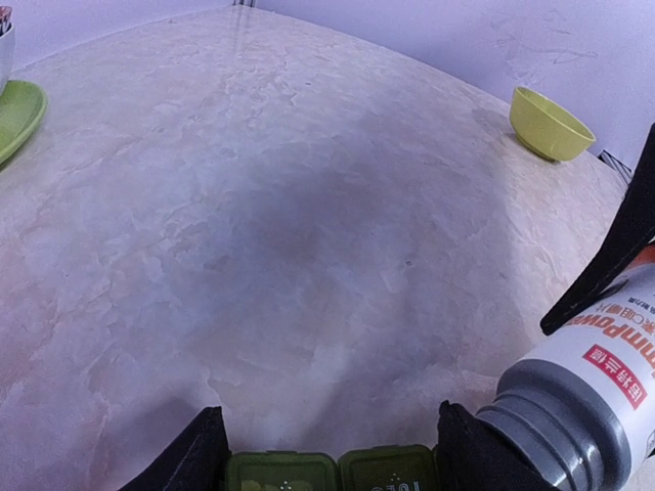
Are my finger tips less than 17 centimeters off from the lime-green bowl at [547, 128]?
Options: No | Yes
No
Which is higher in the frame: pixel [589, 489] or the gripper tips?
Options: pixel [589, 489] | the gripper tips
the gripper tips
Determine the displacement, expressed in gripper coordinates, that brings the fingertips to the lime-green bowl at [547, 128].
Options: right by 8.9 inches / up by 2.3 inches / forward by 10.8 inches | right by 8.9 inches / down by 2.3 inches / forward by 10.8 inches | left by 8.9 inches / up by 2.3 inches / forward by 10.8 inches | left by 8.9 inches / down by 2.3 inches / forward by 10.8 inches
right by 8.9 inches / up by 2.3 inches / forward by 10.8 inches
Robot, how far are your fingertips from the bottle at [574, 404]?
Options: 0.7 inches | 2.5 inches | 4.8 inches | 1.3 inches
2.5 inches
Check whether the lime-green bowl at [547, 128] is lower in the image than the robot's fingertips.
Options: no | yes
no
